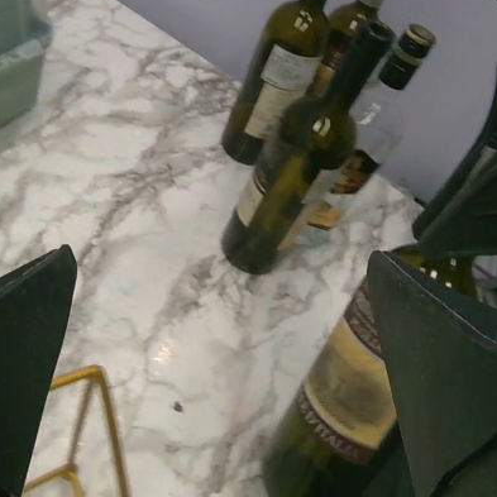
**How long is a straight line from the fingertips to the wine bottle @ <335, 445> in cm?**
22.8

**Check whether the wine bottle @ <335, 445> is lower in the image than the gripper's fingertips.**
yes

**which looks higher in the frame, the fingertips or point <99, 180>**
point <99, 180>

